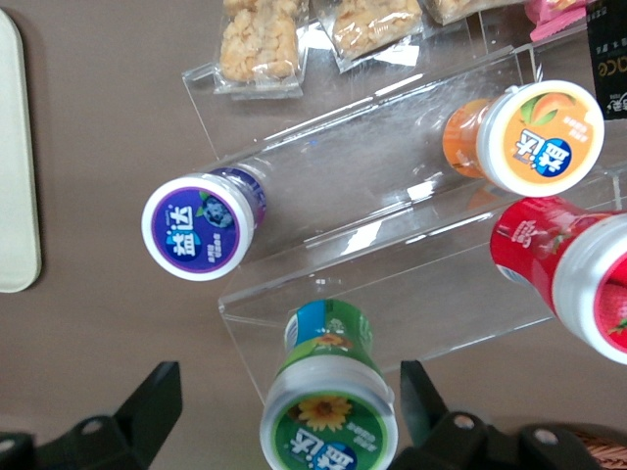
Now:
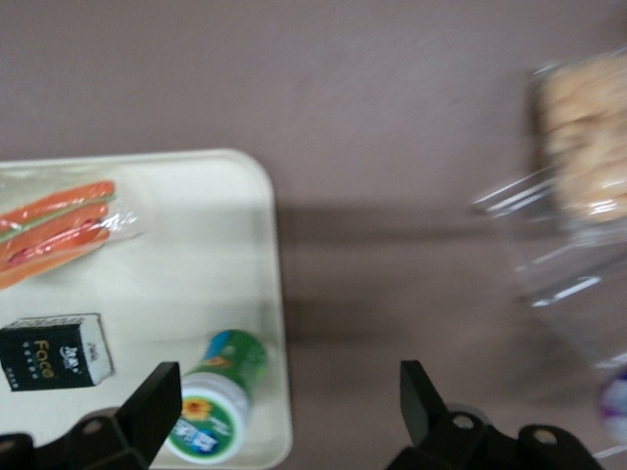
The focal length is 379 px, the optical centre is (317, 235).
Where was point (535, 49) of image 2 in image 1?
out of view
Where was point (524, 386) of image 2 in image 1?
hidden
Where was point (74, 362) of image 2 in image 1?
out of view
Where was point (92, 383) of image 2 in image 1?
out of view
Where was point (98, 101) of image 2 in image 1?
out of view
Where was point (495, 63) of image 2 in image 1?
out of view
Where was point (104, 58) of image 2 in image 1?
out of view
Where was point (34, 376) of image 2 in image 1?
out of view
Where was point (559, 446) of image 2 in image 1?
on the gripper
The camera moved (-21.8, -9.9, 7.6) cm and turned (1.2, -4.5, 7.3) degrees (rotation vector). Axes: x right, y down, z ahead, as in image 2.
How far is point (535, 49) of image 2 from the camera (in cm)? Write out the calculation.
In image 1: out of view, so can't triangulate
Depth ≈ 24.7 cm
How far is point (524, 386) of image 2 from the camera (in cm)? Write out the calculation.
In image 1: hidden, so can't triangulate
Depth ≈ 30.0 cm
